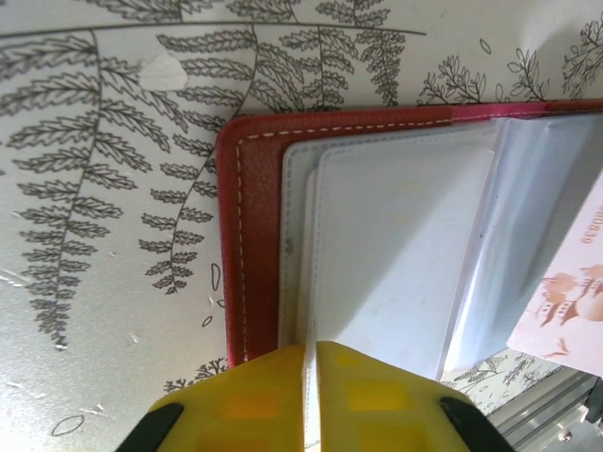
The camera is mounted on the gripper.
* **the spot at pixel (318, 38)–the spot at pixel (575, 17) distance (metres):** 0.085
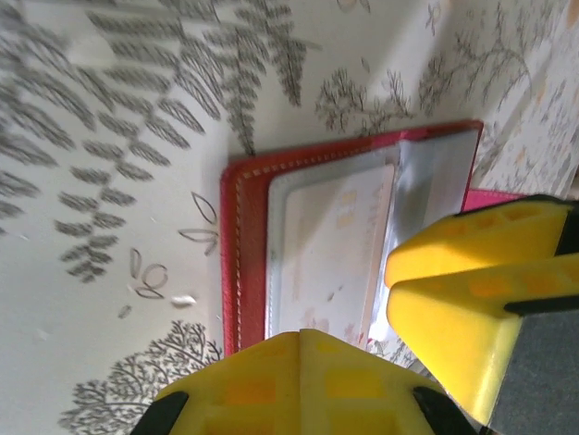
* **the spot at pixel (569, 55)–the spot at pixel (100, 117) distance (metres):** 0.352
